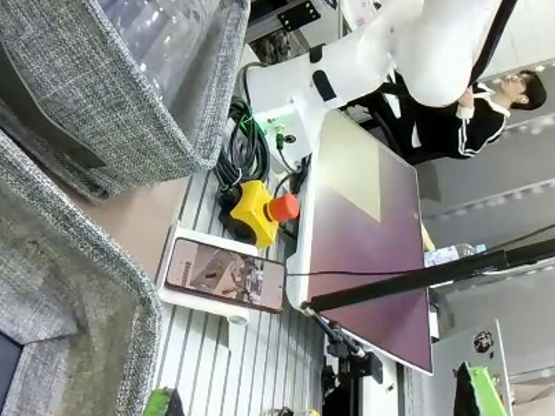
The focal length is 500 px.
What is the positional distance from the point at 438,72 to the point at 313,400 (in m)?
0.59

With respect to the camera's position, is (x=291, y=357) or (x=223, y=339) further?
(x=291, y=357)

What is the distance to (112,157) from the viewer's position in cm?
29.9

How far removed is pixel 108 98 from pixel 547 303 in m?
3.00

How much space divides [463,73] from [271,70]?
345 mm

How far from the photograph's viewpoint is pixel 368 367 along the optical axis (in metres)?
0.83

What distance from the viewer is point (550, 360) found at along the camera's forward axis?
245.4 cm

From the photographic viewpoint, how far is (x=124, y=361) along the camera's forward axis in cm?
24.4

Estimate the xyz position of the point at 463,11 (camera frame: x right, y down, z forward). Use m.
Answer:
(0.273, -0.299, 0.673)

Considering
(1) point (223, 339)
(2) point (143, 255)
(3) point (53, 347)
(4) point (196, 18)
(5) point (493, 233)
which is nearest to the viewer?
(3) point (53, 347)

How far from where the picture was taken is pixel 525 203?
307.4 cm

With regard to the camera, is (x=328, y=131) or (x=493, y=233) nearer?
(x=328, y=131)

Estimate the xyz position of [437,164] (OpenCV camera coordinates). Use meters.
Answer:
(1.211, -0.345, 3.664)

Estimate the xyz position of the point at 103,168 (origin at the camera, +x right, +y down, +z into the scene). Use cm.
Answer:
(-11.2, -2.7, 31.1)

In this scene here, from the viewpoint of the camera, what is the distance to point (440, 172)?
3.61 metres

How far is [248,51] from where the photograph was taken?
991 mm

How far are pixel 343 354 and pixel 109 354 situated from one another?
645 millimetres

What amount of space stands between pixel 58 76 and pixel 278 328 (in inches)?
24.57

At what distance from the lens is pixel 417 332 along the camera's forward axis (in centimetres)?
96.1

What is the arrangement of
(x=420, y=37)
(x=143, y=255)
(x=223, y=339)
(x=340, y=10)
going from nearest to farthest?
(x=143, y=255), (x=223, y=339), (x=420, y=37), (x=340, y=10)

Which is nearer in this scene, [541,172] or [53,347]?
[53,347]

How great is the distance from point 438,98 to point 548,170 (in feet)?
9.23

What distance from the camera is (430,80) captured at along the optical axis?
2.523ft
